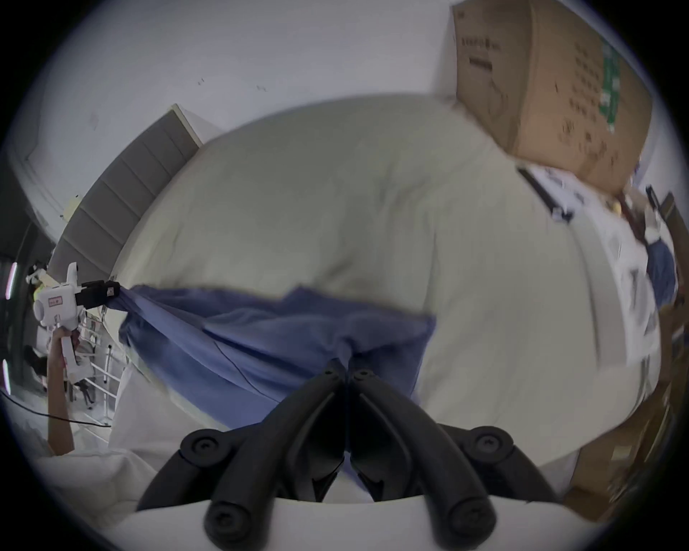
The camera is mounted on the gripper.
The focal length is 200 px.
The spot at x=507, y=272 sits 8.3 in from the camera.
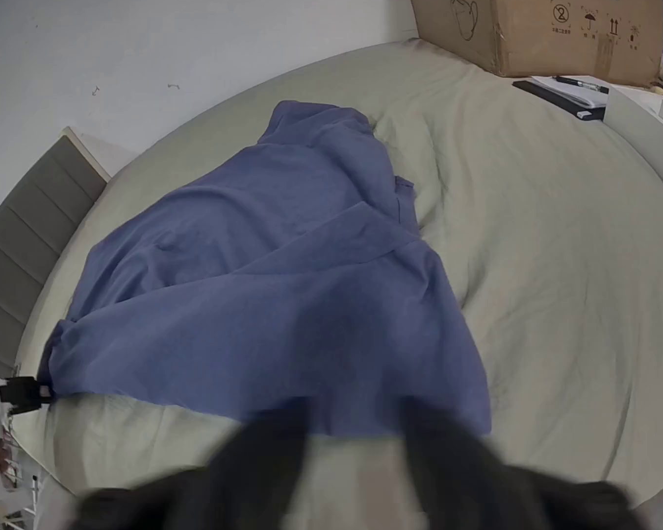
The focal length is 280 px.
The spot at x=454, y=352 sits 5.0 in from the camera.
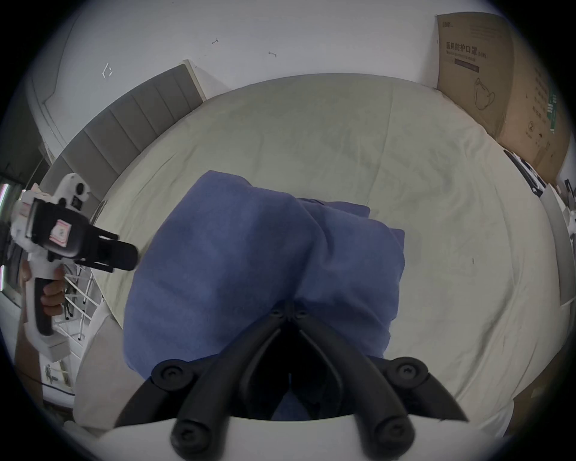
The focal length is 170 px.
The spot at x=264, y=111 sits 14.2 in from the camera.
